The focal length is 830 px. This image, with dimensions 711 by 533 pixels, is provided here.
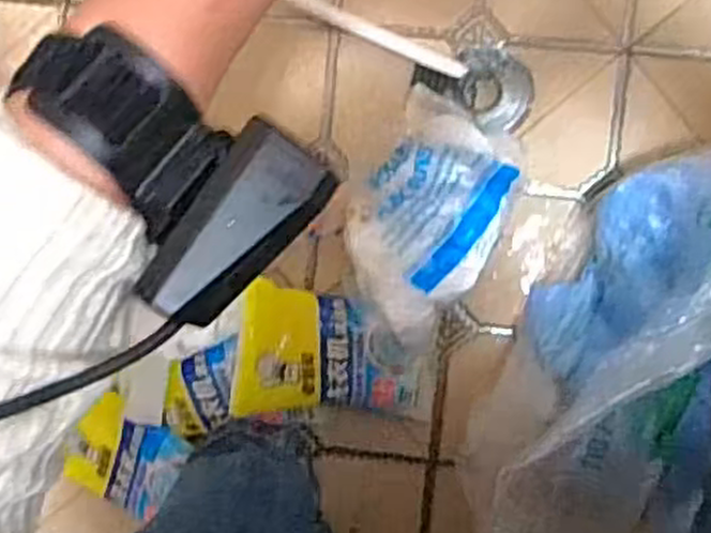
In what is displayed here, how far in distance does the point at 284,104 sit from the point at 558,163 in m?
0.206

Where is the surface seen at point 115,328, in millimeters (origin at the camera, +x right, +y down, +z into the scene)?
(-81, 21, 284)

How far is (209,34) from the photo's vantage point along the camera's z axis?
0.848 feet

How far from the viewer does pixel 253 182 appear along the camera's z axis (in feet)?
0.855

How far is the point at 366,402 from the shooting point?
0.579 meters

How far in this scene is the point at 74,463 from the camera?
64.2 centimetres

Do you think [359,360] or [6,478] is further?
[359,360]

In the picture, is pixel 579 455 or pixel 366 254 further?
pixel 366 254

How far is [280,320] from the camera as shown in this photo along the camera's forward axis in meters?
0.572

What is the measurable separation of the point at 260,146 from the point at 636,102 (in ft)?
1.333

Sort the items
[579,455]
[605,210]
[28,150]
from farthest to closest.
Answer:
[605,210] → [579,455] → [28,150]

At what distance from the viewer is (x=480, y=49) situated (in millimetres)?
598

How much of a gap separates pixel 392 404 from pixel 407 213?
5.39 inches

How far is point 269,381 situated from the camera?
0.568m

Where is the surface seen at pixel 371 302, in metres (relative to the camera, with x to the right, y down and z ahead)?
(0.011, 0.025, 0.583)

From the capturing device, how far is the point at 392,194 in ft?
1.934

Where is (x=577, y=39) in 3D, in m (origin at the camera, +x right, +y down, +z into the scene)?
(0.160, -0.164, 0.588)

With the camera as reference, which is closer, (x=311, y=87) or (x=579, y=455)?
(x=579, y=455)

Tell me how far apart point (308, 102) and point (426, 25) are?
10.3 centimetres

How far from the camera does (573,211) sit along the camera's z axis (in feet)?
1.924

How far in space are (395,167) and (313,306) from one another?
0.372ft

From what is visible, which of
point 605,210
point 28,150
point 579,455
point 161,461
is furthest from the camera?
point 161,461

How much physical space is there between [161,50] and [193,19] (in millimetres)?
14
